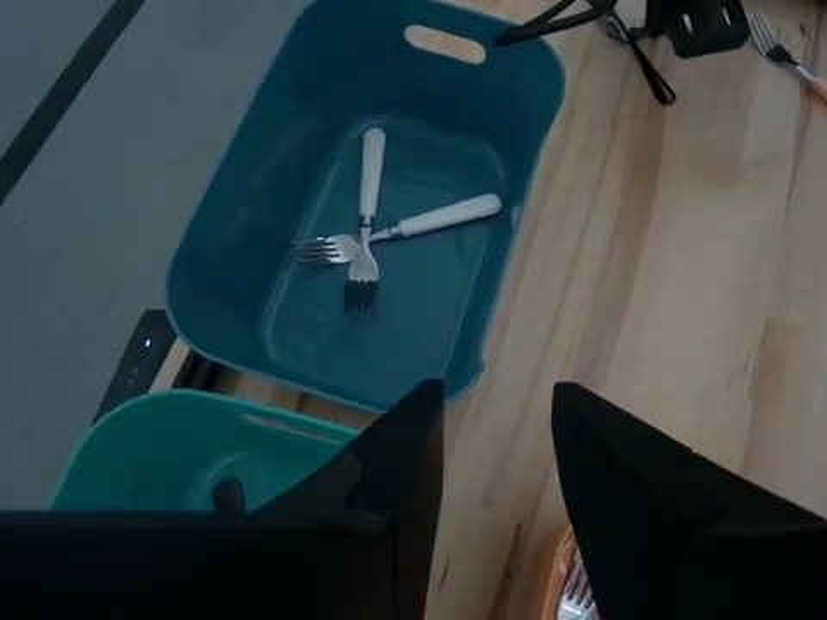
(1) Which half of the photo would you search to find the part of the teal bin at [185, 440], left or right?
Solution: left
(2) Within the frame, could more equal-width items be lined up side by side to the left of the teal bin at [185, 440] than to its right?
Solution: no
